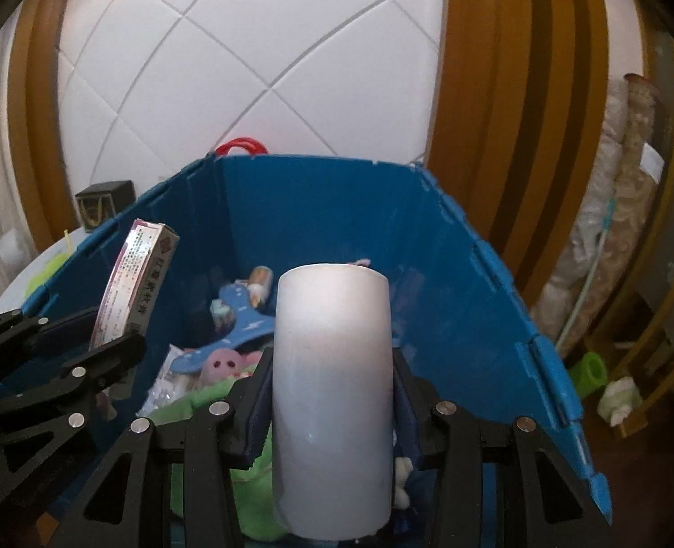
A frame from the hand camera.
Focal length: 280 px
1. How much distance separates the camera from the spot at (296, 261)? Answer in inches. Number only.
22.9
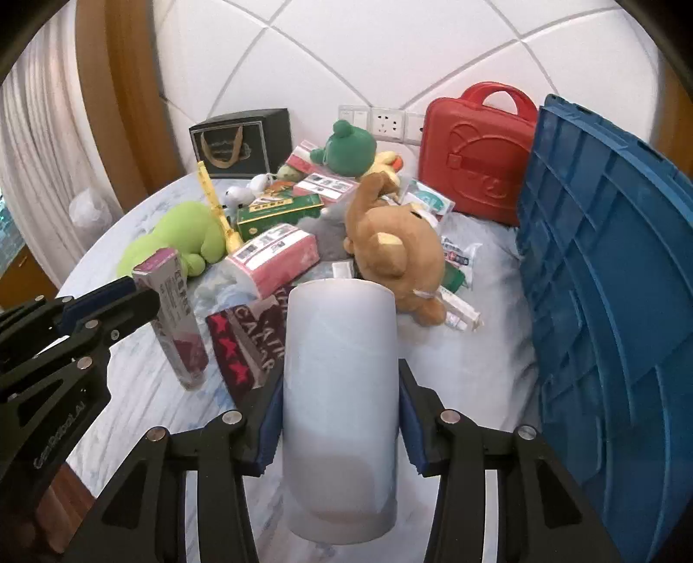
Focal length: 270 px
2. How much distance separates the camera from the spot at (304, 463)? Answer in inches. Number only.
3.0
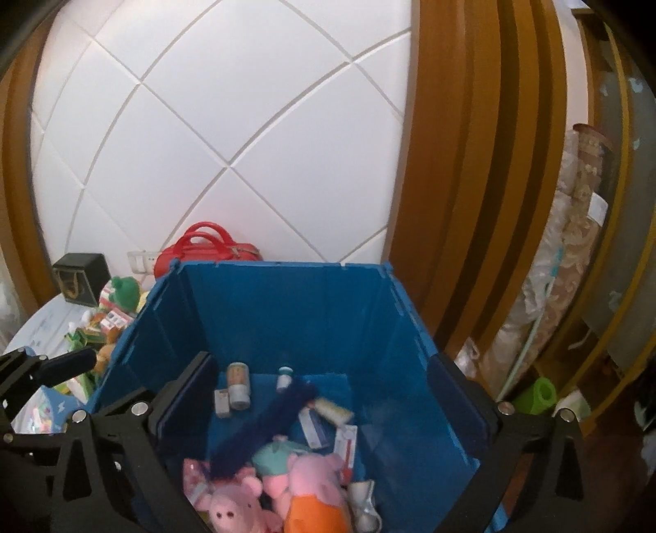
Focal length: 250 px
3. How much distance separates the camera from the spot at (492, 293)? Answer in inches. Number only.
25.2
